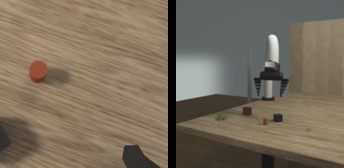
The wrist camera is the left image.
Prompt: What's the depth to the cap at (x=37, y=71)? In m, please.
Response: 0.214 metres

Prompt: If you stretched a string from point (x=103, y=39) straight to the cap at (x=37, y=71), how long would it be? In m, please.
Response: 0.089 metres

Prompt: Let me check the distance from point (x=29, y=93) to point (x=78, y=118). In m, please.
Response: 0.058 metres

Prompt: Tell me how far it is between point (x=160, y=119) and point (x=13, y=167). In m, please.
Response: 0.159 metres

Prompt: What depth would a depth sensor at the camera report for point (x=29, y=93)? In m, please.
Response: 0.234 metres

